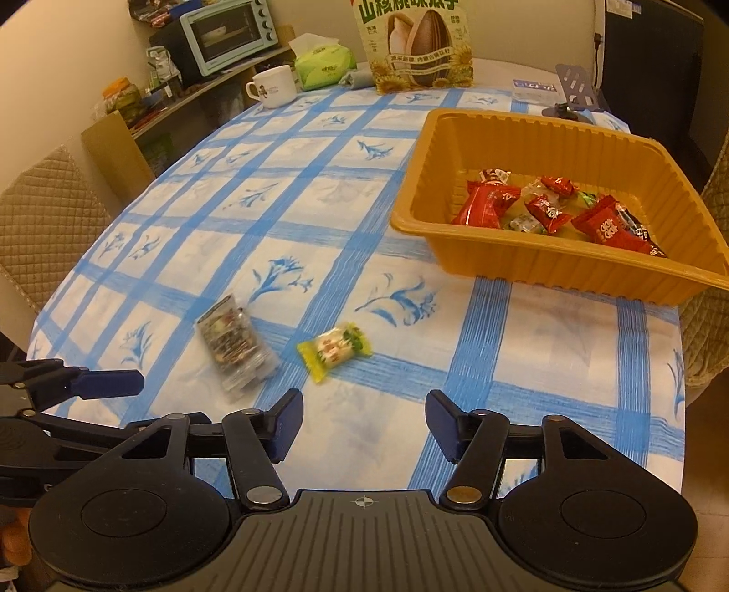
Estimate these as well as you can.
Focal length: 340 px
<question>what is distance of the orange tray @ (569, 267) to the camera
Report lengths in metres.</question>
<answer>0.20 m.</answer>
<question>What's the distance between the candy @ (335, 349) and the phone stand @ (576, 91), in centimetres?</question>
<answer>51 cm.</answer>
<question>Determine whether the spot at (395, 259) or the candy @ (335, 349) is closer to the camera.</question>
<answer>The candy @ (335, 349).</answer>
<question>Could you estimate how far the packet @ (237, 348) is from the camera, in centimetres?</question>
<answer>23 cm.</answer>
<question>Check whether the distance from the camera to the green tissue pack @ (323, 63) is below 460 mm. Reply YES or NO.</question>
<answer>NO.</answer>
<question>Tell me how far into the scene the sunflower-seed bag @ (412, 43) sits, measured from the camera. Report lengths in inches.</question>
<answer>18 in.</answer>
